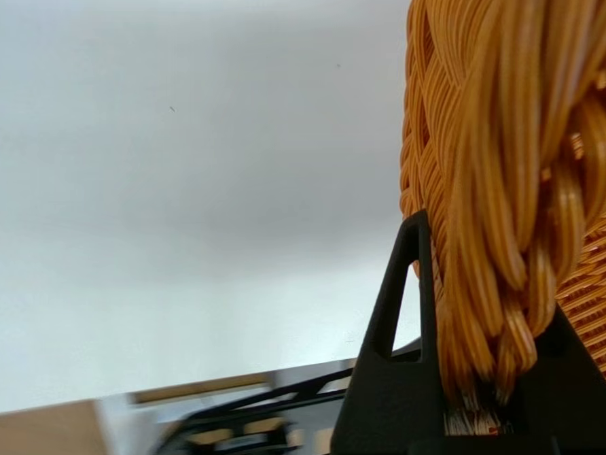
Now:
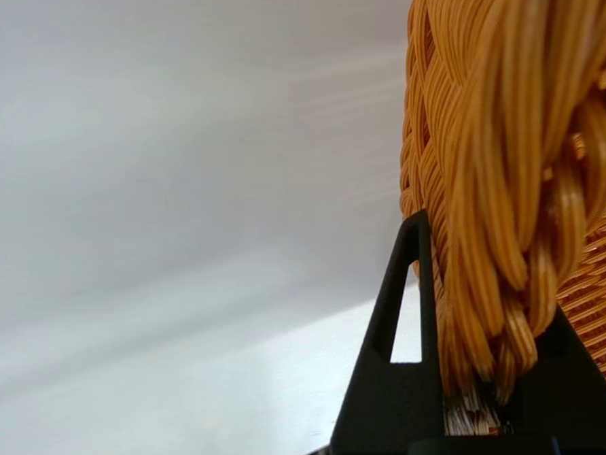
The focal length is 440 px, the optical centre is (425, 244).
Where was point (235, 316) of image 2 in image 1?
[341, 197]
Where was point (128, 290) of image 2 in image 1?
[289, 147]
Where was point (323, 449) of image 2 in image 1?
[349, 363]
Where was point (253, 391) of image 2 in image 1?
[325, 273]
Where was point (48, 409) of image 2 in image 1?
[199, 225]
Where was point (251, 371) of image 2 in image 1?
[332, 252]
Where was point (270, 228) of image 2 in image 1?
[389, 135]
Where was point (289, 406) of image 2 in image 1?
[343, 301]
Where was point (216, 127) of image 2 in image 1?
[385, 52]
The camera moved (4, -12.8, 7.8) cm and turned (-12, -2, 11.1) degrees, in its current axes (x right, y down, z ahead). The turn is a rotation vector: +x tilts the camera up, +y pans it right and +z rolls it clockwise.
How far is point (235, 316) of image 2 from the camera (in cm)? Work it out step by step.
Same point in image 1: (341, 197)
Lens distortion: small
Corrected for the turn = (341, 197) rotated by (12, 2, -11.1) degrees = (337, 118)
Parallax in y = 118 − 316 = -198 px
Pixels from centre = 118 − 244 = -126 px
Depth = (focal length × move down − pixels from centre × move ahead) ÷ parallax = (440 × (-12.8) − (-126) × 7.8) ÷ (-198) = (-5632 − (-982.8)) ÷ (-198) = -4649.2 ÷ (-198) = 23.5 cm
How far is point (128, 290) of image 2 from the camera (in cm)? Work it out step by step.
Same point in image 1: (289, 147)
Lens distortion: small
Corrected for the turn = (289, 147) rotated by (12, 2, -11.1) degrees = (271, 76)
Parallax in y = 76 − 290 = -214 px
Pixels from centre = 76 − 244 = -168 px
Depth = (focal length × move down − pixels from centre × move ahead) ÷ parallax = (440 × (-12.8) − (-168) × 7.8) ÷ (-214) = (-5632 − (-1310.4)) ÷ (-214) = -4321.6 ÷ (-214) = 20.2 cm
